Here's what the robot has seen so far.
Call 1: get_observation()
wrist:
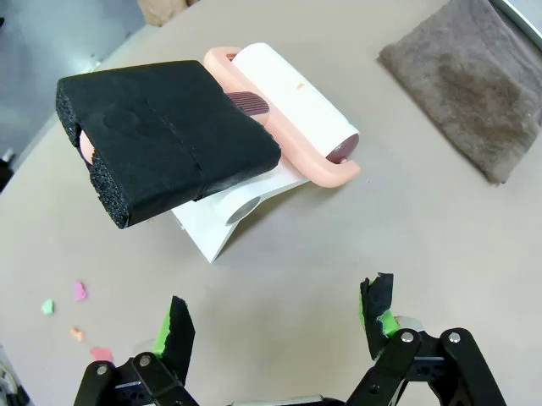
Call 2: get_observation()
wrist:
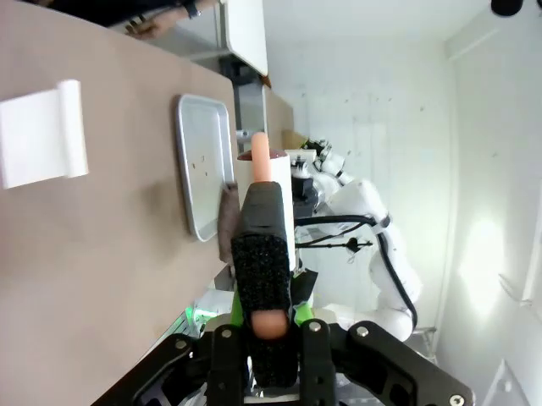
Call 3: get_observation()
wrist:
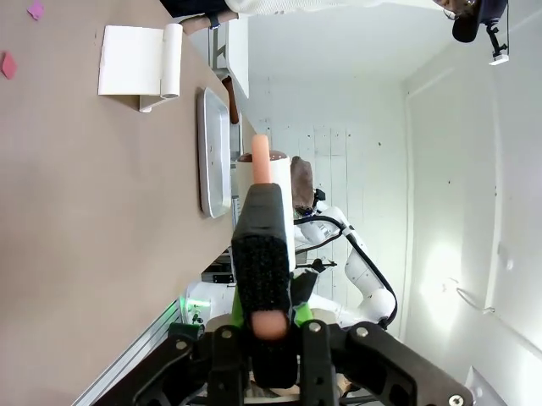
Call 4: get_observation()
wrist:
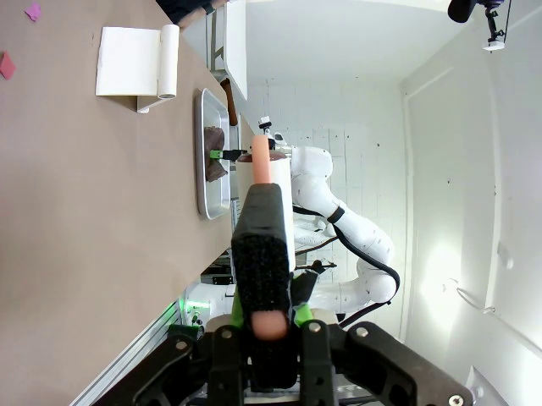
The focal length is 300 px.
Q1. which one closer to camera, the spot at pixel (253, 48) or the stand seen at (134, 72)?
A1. The stand seen at (134, 72).

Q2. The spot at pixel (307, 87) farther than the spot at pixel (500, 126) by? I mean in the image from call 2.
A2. 168.4 centimetres.

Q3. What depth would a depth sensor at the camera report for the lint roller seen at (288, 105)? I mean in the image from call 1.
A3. 18.4 centimetres.

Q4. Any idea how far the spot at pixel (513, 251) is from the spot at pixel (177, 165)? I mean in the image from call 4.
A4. 226.5 centimetres.

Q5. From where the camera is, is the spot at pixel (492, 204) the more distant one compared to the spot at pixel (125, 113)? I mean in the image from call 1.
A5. Yes.

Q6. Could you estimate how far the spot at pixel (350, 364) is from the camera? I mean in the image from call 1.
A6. 22.4 centimetres.

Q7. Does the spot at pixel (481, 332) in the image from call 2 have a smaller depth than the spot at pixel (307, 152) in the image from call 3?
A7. Yes.

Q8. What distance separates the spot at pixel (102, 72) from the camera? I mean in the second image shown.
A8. 40.9 centimetres.

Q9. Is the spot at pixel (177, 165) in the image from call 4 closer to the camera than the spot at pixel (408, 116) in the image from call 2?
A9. Yes.

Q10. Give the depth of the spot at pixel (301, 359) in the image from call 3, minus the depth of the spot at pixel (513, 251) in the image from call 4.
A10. -166.0 centimetres.

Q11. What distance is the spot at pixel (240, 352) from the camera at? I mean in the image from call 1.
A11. 23.4 centimetres.

